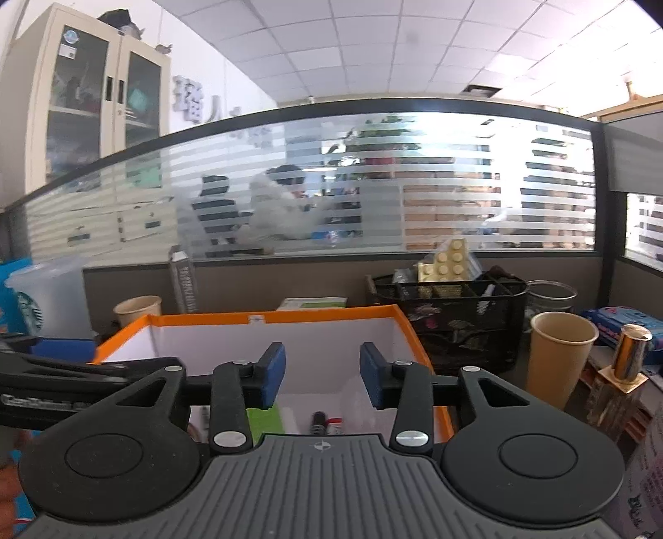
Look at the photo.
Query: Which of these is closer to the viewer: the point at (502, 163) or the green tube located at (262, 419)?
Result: the green tube located at (262, 419)
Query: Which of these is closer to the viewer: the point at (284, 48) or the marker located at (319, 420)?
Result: the marker located at (319, 420)
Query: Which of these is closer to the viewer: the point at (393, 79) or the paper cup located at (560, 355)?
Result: the paper cup located at (560, 355)
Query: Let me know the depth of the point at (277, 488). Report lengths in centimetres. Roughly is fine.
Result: 4 centimetres
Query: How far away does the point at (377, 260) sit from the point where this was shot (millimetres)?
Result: 423 millimetres
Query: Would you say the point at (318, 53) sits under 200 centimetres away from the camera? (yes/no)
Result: no
